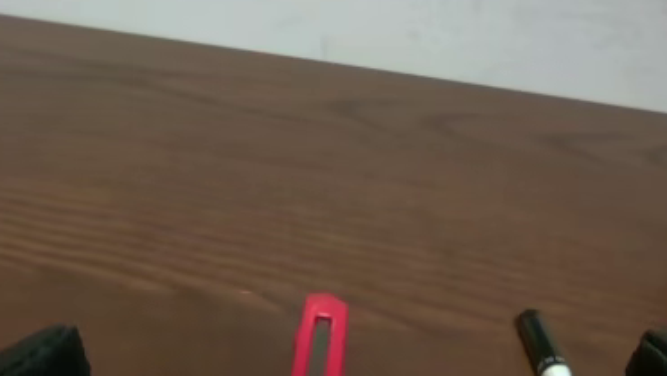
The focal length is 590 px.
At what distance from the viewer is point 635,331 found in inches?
13.41

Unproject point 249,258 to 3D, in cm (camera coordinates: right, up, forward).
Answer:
(-5.1, -4.2, 36.2)

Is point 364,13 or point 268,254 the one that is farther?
point 364,13

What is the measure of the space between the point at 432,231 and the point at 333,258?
0.08m

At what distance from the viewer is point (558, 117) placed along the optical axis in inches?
22.50

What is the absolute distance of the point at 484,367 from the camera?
31.1 centimetres

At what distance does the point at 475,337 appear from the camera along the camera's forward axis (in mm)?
327

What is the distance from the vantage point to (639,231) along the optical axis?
425mm

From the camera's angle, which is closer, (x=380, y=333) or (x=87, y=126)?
(x=380, y=333)

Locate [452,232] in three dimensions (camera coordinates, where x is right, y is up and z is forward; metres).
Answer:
(0.082, -0.031, 0.403)

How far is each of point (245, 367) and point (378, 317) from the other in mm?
79

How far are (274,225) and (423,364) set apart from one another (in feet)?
0.45

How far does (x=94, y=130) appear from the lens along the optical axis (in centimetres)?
46.7

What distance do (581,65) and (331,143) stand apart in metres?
0.29

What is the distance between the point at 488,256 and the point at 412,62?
29.0cm

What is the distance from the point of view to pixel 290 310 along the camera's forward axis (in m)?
0.33

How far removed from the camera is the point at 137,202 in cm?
39.6

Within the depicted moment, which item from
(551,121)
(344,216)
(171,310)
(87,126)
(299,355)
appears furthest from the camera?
(551,121)

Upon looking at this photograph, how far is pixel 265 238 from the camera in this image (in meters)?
0.38

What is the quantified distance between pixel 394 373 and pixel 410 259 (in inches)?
3.55

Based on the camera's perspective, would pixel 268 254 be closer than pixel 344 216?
Yes

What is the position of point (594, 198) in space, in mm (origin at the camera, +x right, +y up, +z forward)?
(207, -9, 457)

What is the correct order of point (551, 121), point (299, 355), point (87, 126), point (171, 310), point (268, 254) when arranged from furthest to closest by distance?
point (551, 121) → point (87, 126) → point (268, 254) → point (171, 310) → point (299, 355)
